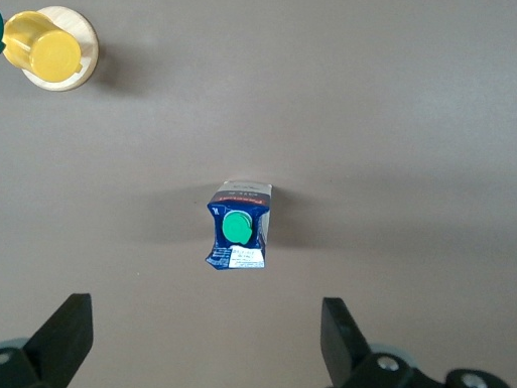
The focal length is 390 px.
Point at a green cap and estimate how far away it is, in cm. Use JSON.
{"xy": [236, 223], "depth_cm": 42.4}
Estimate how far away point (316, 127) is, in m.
0.605
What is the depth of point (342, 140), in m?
0.604
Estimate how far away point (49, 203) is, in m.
0.658
